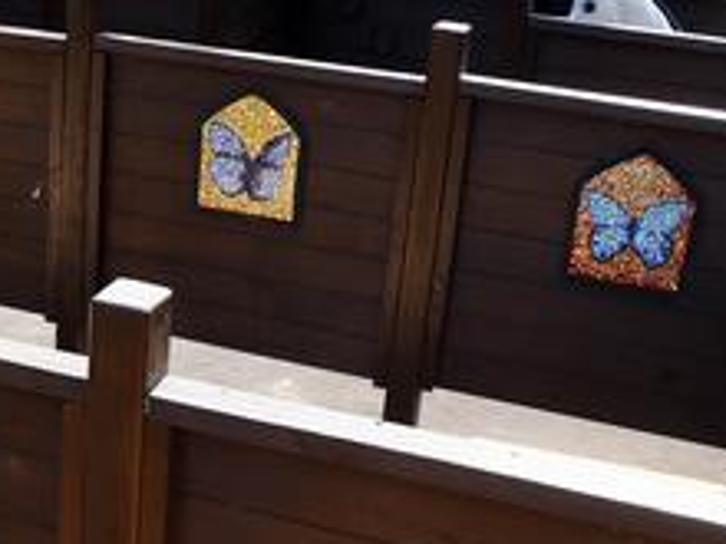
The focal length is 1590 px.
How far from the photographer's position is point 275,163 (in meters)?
7.00

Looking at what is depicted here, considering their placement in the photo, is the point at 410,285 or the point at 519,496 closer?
the point at 519,496

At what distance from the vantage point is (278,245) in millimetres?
7117

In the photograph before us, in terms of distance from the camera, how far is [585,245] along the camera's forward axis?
6.81 metres

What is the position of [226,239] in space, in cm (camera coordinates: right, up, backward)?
(-61, 15, -719)

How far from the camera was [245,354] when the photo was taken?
24.9 ft

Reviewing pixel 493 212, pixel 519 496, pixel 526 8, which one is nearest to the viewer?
pixel 519 496

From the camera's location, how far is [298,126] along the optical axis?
694 cm

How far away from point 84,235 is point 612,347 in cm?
239

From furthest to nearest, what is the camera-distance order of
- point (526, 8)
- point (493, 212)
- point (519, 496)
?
point (526, 8) > point (493, 212) > point (519, 496)

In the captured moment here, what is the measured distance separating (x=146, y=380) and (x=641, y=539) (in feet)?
3.39

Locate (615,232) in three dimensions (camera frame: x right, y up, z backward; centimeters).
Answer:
(100, 15, -674)

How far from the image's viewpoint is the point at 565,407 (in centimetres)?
702

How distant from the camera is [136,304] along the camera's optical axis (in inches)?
129

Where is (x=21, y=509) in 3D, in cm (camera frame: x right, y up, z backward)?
(-79, -55, -362)

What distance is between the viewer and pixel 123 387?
3330 millimetres

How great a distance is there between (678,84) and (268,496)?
532 centimetres

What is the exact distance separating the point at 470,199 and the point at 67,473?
11.7 feet

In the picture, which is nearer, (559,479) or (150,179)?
(559,479)

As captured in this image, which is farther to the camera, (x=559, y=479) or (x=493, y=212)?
(x=493, y=212)

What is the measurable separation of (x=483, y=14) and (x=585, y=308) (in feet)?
10.5

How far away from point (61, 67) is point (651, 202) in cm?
260

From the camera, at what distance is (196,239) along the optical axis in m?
7.24
